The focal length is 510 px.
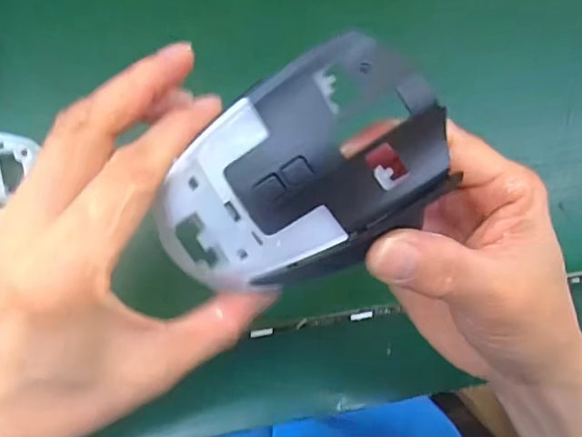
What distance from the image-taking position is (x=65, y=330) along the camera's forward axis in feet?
0.497

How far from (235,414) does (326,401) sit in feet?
0.170

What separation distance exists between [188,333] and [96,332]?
0.033 m

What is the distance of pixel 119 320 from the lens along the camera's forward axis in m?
0.163

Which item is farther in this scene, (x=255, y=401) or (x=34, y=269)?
(x=255, y=401)

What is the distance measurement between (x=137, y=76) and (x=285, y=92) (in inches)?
2.19

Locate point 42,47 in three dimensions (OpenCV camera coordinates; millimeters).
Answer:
(-147, -101, 300)

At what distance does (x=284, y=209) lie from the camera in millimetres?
154

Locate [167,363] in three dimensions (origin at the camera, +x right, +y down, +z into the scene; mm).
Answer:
(-43, 51, 177)

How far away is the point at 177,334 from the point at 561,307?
13.9 cm

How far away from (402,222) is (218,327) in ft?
0.251

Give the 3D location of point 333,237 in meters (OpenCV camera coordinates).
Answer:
(0.013, 0.006, 0.159)

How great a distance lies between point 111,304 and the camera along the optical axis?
0.157 m

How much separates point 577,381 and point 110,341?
18.5cm

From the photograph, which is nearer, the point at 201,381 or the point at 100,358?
the point at 100,358

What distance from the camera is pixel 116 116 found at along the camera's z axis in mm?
167

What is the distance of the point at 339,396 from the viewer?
0.952ft

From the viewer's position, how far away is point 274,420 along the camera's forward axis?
0.284 meters

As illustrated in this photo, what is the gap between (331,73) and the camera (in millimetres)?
150

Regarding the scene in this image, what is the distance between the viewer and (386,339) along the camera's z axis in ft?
0.971

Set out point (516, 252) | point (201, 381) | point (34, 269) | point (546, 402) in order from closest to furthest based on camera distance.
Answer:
point (34, 269) < point (516, 252) < point (546, 402) < point (201, 381)

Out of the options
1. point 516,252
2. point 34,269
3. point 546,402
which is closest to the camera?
point 34,269

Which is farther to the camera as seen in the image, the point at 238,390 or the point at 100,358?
the point at 238,390
